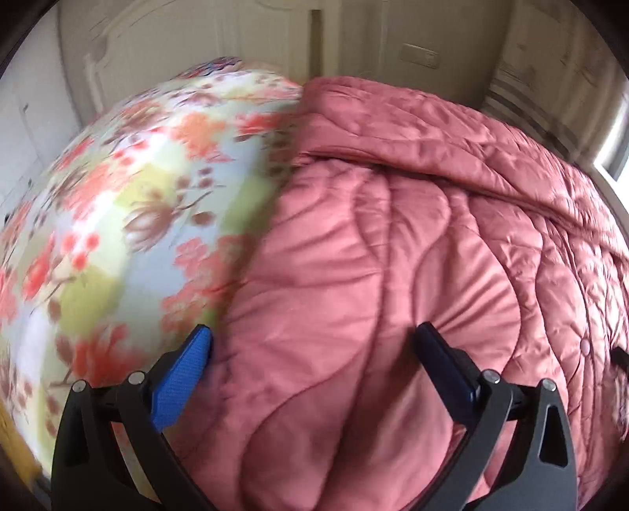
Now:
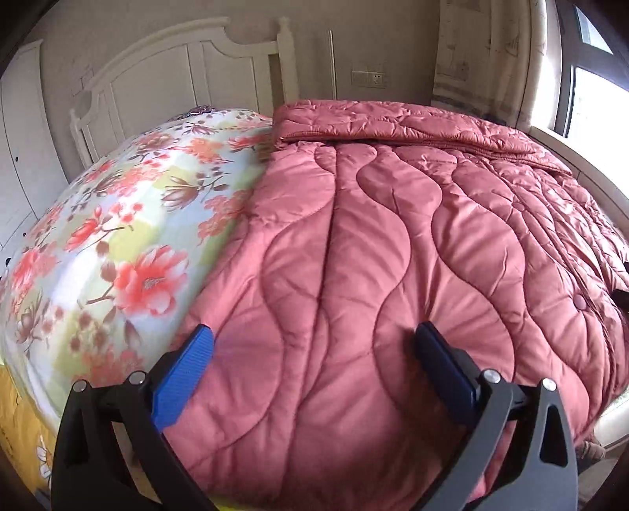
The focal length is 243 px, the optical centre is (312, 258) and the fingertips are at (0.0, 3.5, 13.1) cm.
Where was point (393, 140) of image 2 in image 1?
[473, 187]
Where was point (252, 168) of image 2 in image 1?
[257, 182]
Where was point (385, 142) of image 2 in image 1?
[460, 185]
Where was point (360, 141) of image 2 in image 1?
[426, 178]
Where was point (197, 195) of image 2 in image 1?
[170, 226]
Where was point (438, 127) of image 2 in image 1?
[532, 183]
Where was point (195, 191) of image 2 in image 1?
[169, 216]
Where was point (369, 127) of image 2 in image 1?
[447, 160]
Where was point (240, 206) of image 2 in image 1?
[226, 277]
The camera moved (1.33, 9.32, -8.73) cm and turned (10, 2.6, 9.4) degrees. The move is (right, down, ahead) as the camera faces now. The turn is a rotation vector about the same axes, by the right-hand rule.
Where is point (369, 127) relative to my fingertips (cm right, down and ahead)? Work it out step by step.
In image 1: (447, 160)
Lens distortion: too large to triangulate
Depth ≈ 24.3 cm
Right of the camera ≈ 6.5 cm
Down from the camera ≈ -15.1 cm
From the fingertips = (right, down, depth) − fingertips = (6.5, -15.1, 24.3) − (0.0, 3.5, 13.1) = (6.5, -18.6, 11.2) cm
Between the fingers? no
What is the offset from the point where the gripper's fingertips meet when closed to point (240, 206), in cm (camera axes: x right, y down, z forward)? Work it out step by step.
In image 1: (226, 277)
Lens distortion: small
With the camera's turn undone = (226, 277) rotated by (-10, -2.6, -9.4) degrees = (218, 337)
Disparity in y = 337 − 206 = 131 px
Pixels from centre = 337 − 258 = 79 px
Depth = (focal length × move down − pixels from centre × move ahead) / disparity = (243 × 9.32 − 79 × (-8.73)) / 131 = (2264.76 − (-689.67)) / 131 = 2954.43 / 131 = 22.6 cm
Right of the camera ≈ -7.0 cm
Down from the camera ≈ -5.1 cm
From the fingertips = (right, down, depth) − fingertips = (-7.0, -5.1, 22.6) − (0.0, 3.5, 13.1) = (-7.0, -8.6, 9.5) cm
Between the fingers? no
